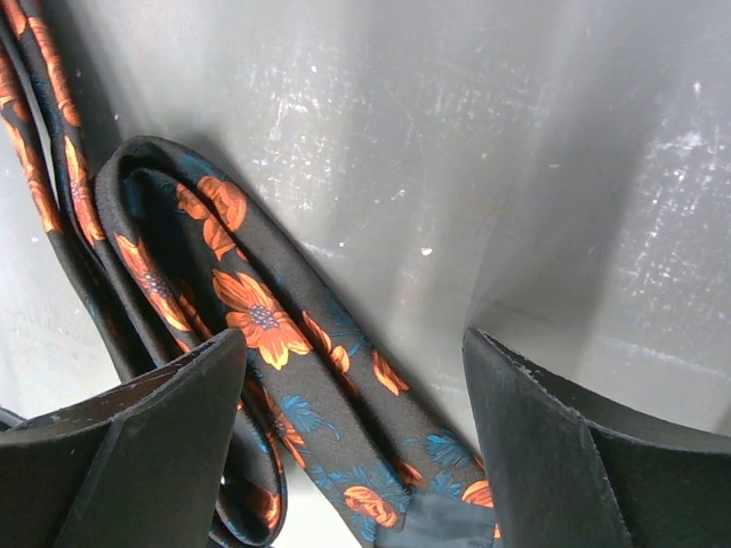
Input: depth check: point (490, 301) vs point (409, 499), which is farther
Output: The farther one is point (409, 499).
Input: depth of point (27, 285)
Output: It's about 0.235 meters away.
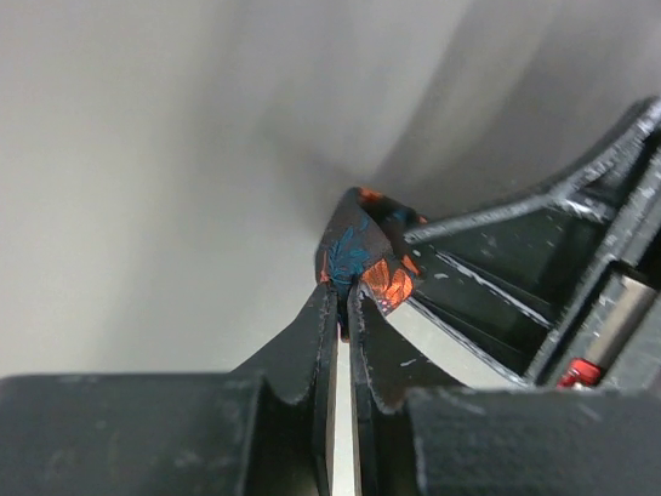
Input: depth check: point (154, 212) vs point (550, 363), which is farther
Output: The farther one is point (154, 212).
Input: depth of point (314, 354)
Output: It's about 0.090 meters away.
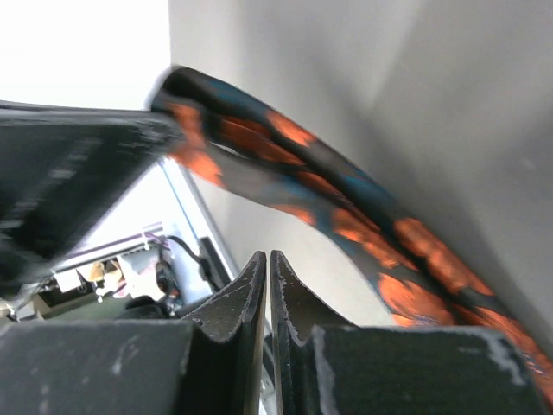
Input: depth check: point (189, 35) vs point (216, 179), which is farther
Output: The farther one is point (189, 35).
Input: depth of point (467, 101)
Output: It's about 0.102 meters away.
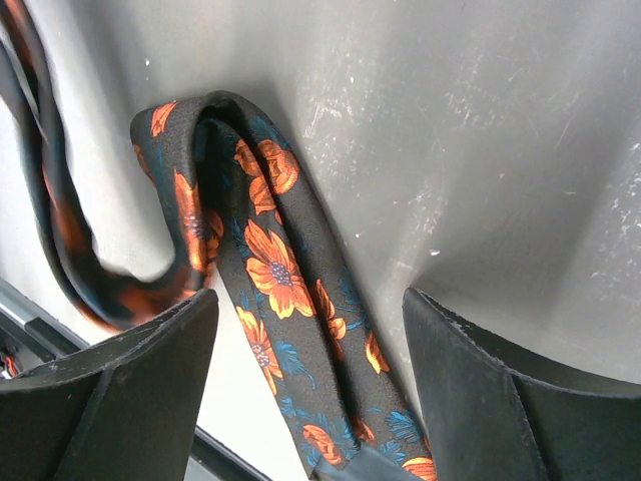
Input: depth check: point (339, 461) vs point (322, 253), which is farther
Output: The farther one is point (339, 461).
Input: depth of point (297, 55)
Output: It's about 0.139 meters away.
